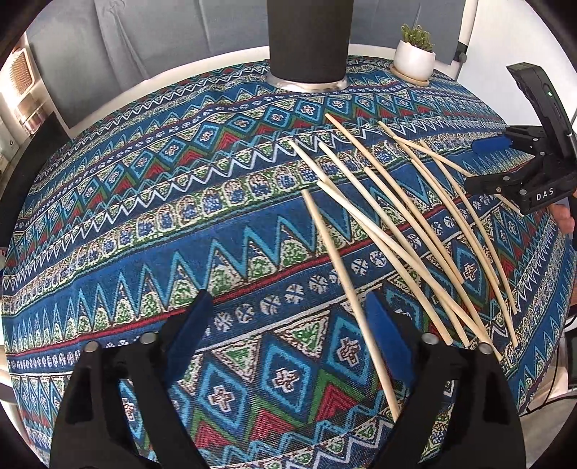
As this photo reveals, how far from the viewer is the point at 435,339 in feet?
0.210

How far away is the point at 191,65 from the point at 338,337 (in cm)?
52.2

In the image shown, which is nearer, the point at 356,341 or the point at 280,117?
the point at 356,341

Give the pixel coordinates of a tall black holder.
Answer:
(307, 40)

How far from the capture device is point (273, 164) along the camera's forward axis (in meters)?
0.170

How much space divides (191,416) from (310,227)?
0.459 feet

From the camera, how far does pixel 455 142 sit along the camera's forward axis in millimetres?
200

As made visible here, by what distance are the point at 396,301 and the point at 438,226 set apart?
2.83 inches

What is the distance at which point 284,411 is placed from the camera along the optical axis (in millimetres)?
91

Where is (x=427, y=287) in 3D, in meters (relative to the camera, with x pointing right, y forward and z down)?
(0.092, 0.122, 0.034)

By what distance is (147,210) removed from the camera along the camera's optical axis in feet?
0.498

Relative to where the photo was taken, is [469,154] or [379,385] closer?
[379,385]

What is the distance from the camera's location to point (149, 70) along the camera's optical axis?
0.298 m

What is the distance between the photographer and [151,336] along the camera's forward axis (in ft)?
0.216

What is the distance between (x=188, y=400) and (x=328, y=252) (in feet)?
0.407

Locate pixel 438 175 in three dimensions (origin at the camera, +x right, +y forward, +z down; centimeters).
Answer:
(14.2, 16.9, -5.6)

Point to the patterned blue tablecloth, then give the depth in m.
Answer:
(180,224), 0.145 m

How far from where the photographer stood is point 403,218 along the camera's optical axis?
0.476ft

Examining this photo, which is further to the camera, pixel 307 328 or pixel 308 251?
pixel 308 251
